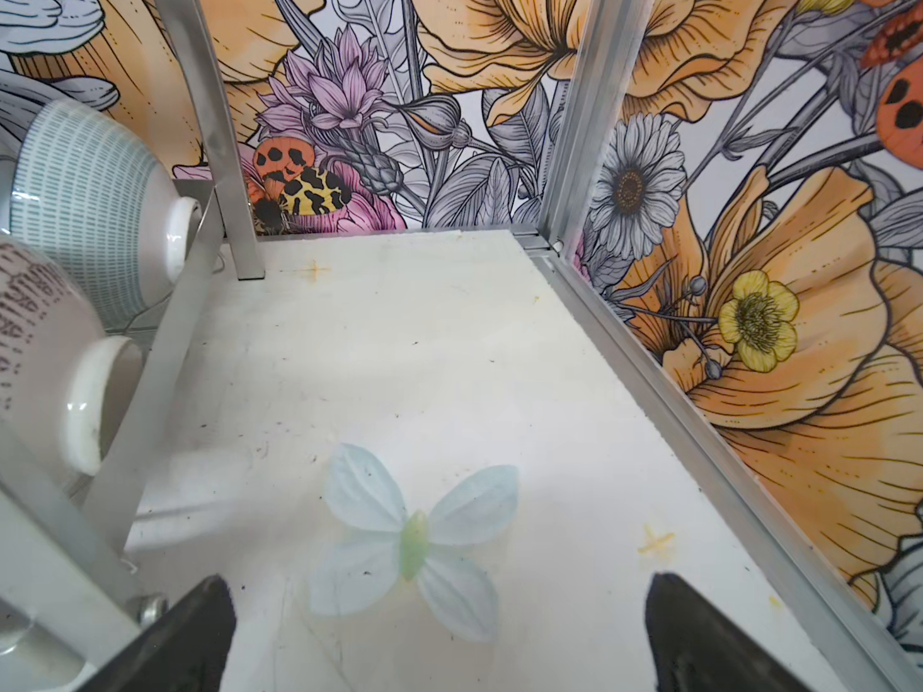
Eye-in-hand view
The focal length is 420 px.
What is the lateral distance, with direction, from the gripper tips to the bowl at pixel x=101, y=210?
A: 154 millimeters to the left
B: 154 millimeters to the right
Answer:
A
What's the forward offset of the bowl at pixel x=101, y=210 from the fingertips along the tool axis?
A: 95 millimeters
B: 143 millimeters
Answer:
B
